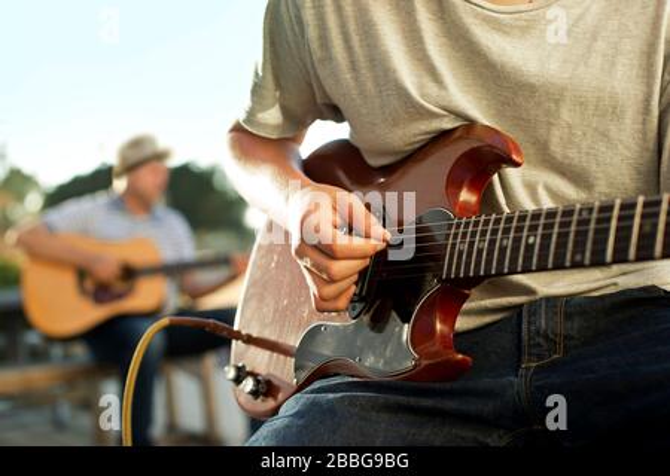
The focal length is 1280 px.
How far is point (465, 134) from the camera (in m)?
1.386
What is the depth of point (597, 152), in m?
1.383
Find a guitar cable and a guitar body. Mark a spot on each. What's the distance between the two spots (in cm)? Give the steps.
Guitar cable: at (185, 323), depth ≈ 151.9 cm
Guitar body: at (392, 304), depth ≈ 139.0 cm
Gap across the image ≈ 24.3 cm
Depth gap = 151.9 − 139.0 = 12.9 cm
Total distance = √(gap across the image² + depth gap²) = √(24.3² + 12.9²) = 27.5 cm
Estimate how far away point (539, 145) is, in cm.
139.7
